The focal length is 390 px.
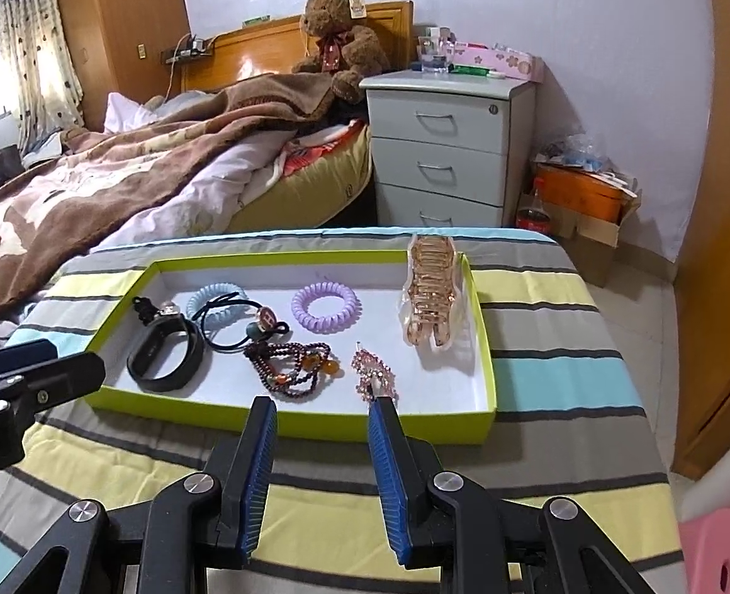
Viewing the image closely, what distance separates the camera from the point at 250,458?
84 millimetres

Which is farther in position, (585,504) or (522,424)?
(522,424)

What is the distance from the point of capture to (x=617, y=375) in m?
0.230

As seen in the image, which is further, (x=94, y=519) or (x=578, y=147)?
(x=578, y=147)

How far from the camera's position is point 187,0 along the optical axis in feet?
5.316

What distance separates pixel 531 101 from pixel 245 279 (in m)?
1.089

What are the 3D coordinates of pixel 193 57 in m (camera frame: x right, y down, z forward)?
(-0.872, -1.307, 1.641)

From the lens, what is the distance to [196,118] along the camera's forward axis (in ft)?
3.880

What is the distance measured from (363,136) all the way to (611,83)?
84.9 centimetres

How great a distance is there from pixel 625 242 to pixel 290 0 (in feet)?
5.601

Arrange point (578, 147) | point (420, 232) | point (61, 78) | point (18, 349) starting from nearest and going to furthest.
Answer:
point (18, 349) < point (420, 232) < point (578, 147) < point (61, 78)

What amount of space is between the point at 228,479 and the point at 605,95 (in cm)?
138.7

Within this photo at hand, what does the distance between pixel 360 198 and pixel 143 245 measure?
33.34 inches

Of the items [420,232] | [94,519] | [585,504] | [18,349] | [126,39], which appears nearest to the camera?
[94,519]

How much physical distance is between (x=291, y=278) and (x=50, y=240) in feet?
1.984

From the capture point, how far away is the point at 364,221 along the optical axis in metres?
1.262

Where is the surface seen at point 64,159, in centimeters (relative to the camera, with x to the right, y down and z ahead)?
(-136.7, -67.0, 131.6)

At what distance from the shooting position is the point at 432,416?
0.607 feet

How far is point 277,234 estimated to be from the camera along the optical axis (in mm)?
406

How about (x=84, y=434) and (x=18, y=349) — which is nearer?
(x=18, y=349)

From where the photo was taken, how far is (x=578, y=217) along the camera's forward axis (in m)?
1.009

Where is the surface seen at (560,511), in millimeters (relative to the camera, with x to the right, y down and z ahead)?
(43, 45, 66)

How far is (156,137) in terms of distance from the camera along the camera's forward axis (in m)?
1.092
